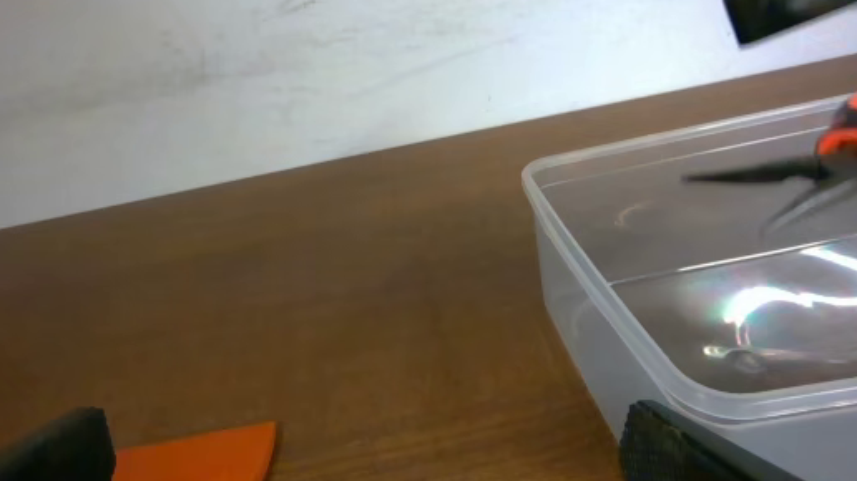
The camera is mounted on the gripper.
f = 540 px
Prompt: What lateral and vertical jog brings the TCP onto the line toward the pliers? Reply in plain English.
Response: Move 195 mm to the right and 2 mm up.

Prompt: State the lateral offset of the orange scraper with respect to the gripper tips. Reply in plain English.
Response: Something like 88 mm to the left.

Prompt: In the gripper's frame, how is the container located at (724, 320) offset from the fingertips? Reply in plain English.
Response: In the tool frame, the offset from the fingertips to the container located at (724, 320) is 208 mm to the right, 108 mm down and 191 mm forward.

